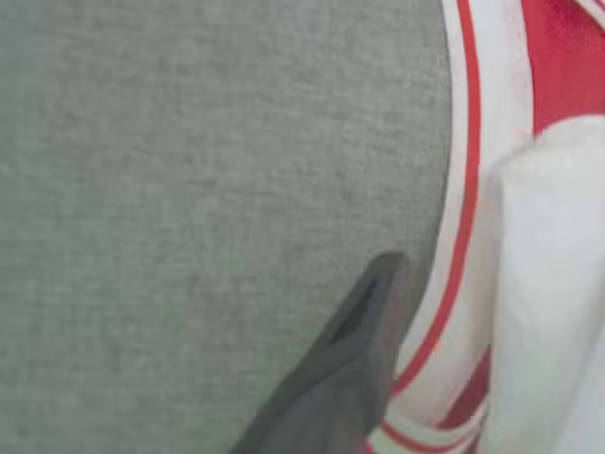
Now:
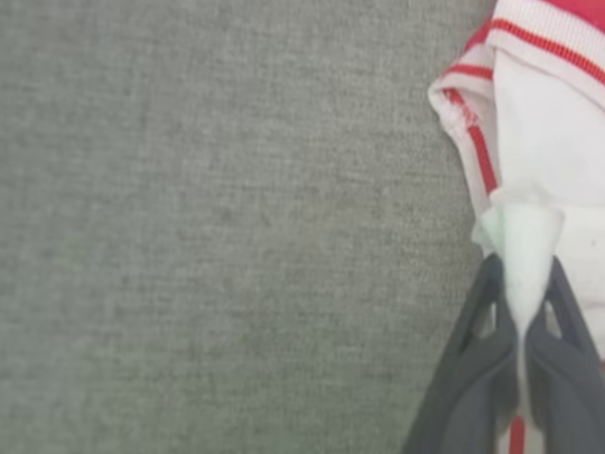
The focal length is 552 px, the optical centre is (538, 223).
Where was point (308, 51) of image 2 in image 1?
out of view
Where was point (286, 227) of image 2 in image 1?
out of view
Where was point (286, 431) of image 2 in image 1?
[243, 149]
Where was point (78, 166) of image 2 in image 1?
out of view
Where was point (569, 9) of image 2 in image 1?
out of view
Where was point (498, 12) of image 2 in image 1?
out of view
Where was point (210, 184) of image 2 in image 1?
out of view
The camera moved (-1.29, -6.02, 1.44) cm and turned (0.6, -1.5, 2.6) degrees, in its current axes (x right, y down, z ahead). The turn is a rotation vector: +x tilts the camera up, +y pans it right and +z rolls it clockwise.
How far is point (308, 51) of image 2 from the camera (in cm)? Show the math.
Match in image 1: out of view, so can't triangulate
Depth by eye ≈ 14.3 cm
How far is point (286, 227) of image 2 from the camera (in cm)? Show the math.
Match in image 1: out of view, so can't triangulate
Depth by eye ≈ 13.1 cm
